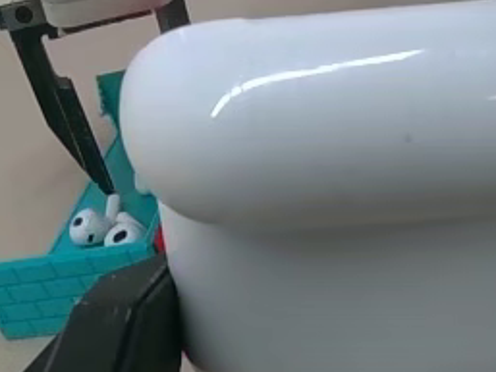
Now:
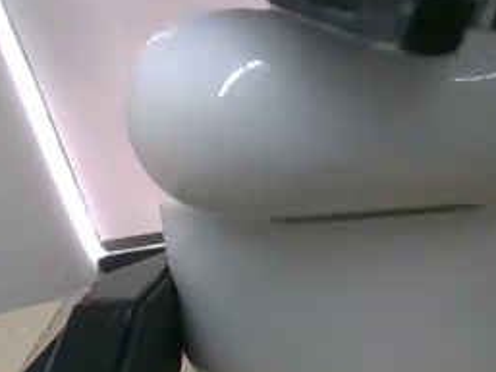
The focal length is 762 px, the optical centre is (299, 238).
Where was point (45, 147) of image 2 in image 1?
out of view
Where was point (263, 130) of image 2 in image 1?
moved
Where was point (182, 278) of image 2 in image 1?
on the gripper
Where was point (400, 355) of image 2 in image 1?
moved
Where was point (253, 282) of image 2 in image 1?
moved
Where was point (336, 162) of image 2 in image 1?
moved
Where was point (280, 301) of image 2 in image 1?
moved
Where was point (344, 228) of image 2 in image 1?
moved
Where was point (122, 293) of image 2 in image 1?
on the gripper
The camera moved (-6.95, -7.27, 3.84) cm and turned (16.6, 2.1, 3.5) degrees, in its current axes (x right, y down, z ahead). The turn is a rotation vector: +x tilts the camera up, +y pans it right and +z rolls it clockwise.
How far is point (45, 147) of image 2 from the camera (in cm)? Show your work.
Same point in image 1: out of view, so can't triangulate
Depth ≈ 94.1 cm
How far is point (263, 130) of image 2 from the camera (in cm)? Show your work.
Same point in image 1: it moved, so can't triangulate
Depth ≈ 7.0 cm
